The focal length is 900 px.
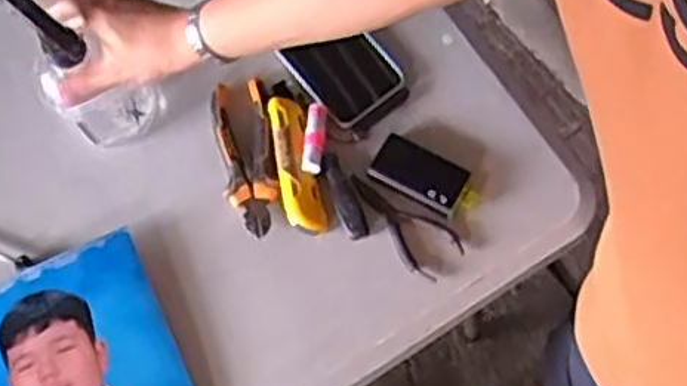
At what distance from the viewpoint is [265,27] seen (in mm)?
631

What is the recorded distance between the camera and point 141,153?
819 millimetres

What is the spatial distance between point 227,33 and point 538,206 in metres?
0.306

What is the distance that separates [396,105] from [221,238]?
0.196 meters

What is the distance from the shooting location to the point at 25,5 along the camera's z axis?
2.282 ft

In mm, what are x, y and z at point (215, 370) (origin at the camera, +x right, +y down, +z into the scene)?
(-107, 149, 757)

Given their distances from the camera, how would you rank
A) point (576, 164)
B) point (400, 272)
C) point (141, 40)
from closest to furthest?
1. point (141, 40)
2. point (400, 272)
3. point (576, 164)

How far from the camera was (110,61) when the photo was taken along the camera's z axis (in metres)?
0.714

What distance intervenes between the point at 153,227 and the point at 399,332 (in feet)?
0.769

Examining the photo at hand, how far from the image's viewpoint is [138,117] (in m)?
0.813

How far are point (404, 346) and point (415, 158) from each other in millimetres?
166

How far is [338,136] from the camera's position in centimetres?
80.9

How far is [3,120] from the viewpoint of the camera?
855 millimetres

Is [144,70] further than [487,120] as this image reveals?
No

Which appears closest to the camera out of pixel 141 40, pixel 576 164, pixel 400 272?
pixel 141 40

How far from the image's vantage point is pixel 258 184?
0.788 metres

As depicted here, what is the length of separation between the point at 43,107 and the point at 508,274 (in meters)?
0.448

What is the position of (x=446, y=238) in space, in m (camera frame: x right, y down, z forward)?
(0.088, 0.039, 0.769)

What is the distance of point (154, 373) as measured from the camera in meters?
0.743

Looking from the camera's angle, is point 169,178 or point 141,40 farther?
point 169,178

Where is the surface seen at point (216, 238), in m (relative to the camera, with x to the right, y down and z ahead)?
(-0.110, 0.041, 0.795)

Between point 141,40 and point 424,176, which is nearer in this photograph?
point 141,40

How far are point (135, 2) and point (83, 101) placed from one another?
9.1cm
